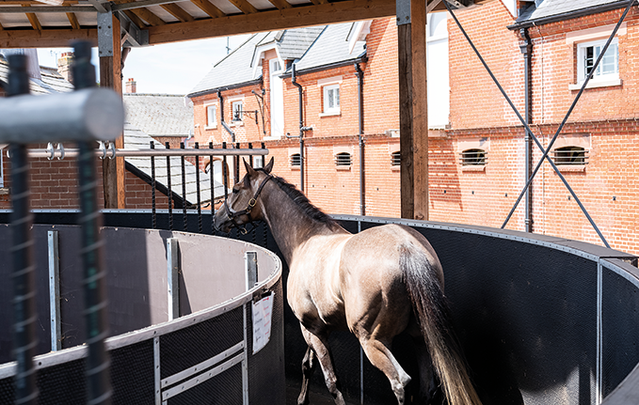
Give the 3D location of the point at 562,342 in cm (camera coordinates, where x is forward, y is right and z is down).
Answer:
(323, 136, 78)

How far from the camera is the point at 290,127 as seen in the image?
81.4 feet

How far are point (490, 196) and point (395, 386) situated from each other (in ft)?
45.4

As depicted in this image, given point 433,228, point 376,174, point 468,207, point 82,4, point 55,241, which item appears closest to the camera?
point 433,228

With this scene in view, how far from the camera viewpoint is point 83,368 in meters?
1.93

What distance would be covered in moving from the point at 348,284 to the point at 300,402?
62.9 inches

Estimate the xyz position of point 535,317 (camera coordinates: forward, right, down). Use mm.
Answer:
(3514, 1313, 700)

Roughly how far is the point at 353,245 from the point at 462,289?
0.98 meters

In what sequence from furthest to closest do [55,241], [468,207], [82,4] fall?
[468,207] > [82,4] > [55,241]

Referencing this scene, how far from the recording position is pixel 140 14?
772 centimetres

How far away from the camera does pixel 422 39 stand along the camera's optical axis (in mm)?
5910

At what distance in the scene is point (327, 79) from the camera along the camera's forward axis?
22.6m

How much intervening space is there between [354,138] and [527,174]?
24.6 feet

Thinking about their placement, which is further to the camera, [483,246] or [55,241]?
[55,241]

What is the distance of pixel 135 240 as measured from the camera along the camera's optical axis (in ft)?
18.1

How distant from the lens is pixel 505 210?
16.4m

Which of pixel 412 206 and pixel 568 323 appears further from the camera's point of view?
pixel 412 206

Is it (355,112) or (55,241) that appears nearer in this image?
(55,241)

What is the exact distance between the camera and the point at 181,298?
5027mm

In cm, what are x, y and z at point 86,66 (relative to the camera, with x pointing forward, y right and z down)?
(81, -33, -19)

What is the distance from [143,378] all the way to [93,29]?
731 cm

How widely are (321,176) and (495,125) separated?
8.49 metres

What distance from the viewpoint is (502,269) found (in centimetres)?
393
